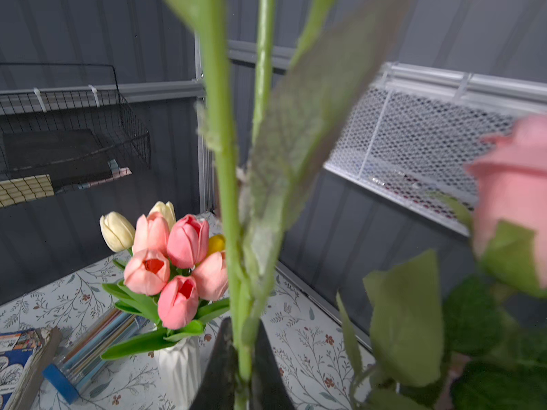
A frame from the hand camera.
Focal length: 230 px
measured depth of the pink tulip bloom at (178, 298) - 6.9 inches
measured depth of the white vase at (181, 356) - 11.7 inches
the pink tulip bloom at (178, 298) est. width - 1.3 inches
